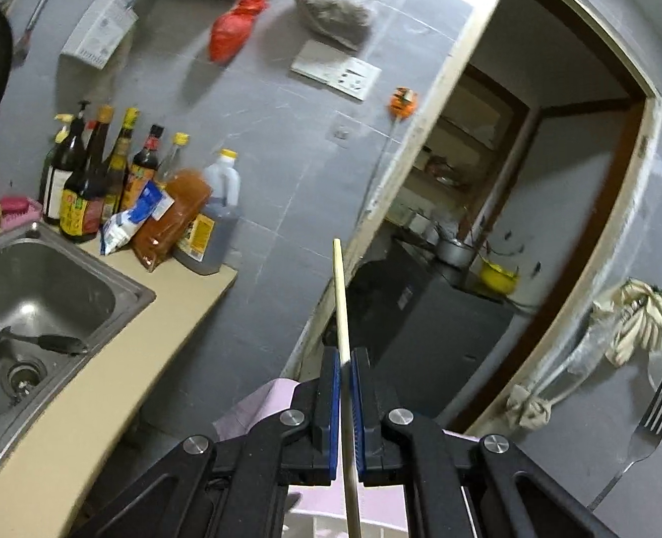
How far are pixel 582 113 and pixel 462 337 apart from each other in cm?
138.5

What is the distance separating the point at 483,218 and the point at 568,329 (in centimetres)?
120.2

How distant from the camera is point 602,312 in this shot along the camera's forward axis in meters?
0.641

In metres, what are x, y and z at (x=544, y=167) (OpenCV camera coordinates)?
(1.177, -0.577, 1.360)

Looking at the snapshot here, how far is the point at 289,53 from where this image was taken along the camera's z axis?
1.785 ft

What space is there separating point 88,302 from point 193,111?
0.456 m

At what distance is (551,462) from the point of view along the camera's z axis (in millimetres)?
649

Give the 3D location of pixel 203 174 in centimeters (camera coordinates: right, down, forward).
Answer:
(-25.7, -19.0, 56.9)

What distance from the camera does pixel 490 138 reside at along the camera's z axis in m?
1.765

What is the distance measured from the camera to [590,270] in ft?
2.382

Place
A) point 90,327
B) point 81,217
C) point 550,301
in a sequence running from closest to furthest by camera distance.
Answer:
point 90,327, point 81,217, point 550,301

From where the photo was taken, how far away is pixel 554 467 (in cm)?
62.8

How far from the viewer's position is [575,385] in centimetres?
68.9

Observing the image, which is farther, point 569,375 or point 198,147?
point 569,375

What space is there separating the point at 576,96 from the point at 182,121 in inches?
77.30

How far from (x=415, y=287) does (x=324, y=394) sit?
1138 mm

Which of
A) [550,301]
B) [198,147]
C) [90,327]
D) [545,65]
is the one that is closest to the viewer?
[90,327]

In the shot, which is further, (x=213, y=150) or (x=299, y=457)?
(x=213, y=150)

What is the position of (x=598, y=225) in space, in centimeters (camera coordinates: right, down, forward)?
(87.2, -15.1, 73.1)

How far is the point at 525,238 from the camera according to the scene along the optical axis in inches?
53.76

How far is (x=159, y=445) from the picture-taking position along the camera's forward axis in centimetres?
88.7

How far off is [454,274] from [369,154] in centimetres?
84.7

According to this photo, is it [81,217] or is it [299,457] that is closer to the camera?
[299,457]
